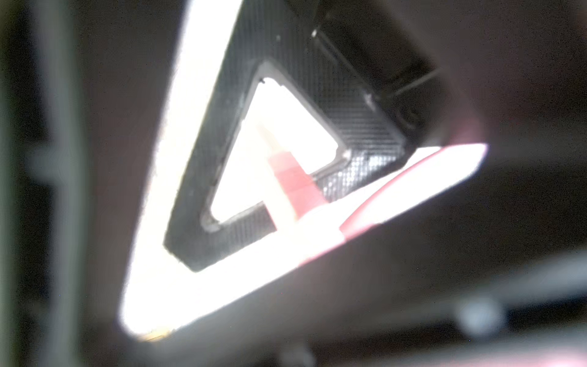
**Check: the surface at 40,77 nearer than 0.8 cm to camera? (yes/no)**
no

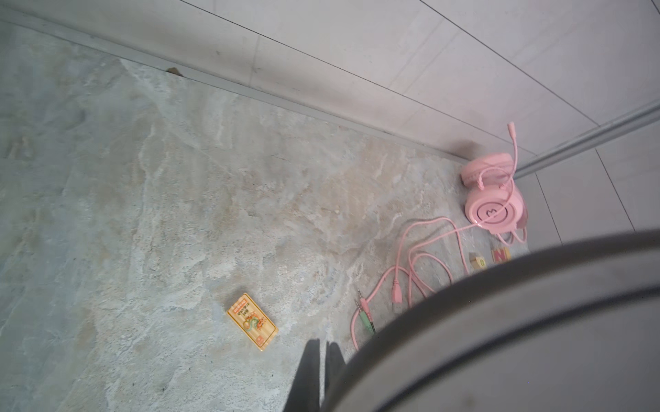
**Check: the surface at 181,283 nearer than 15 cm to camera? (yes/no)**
no

